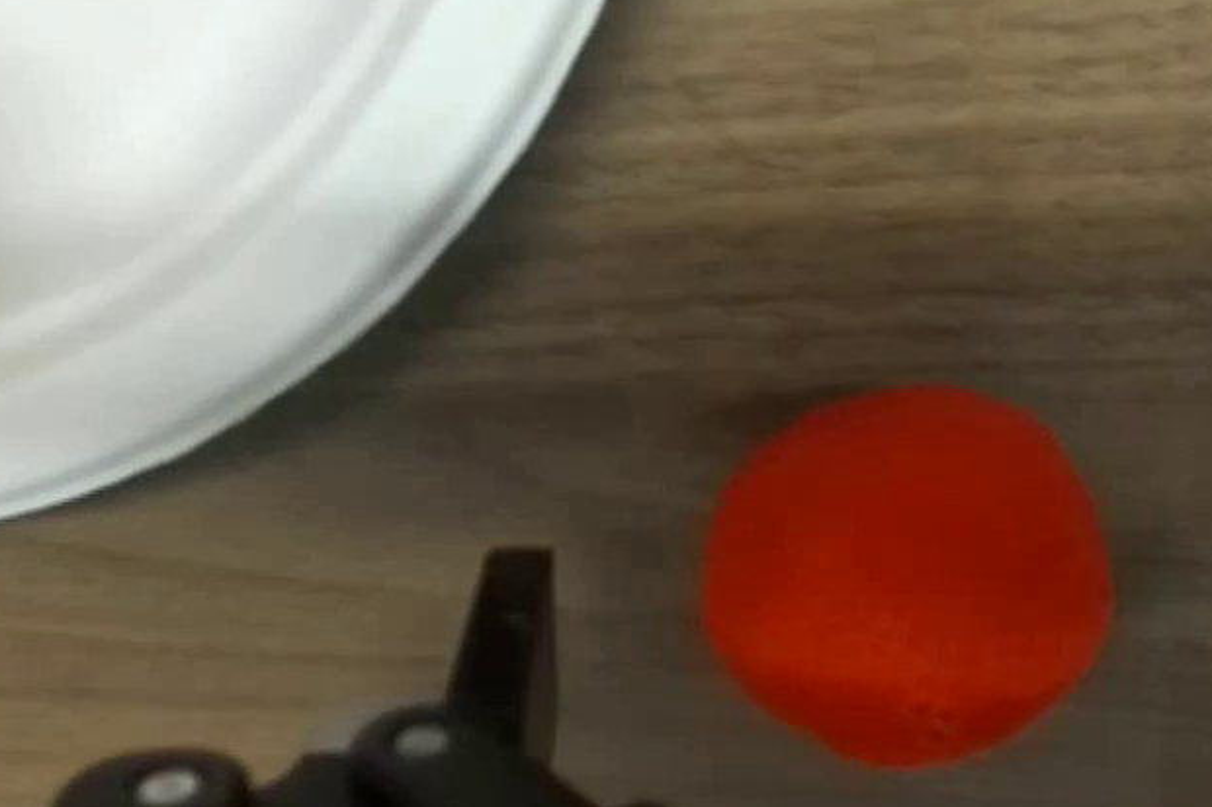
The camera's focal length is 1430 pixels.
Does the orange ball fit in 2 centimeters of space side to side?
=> No.
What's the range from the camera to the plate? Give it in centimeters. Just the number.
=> 16.6
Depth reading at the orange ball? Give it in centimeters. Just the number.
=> 14.3
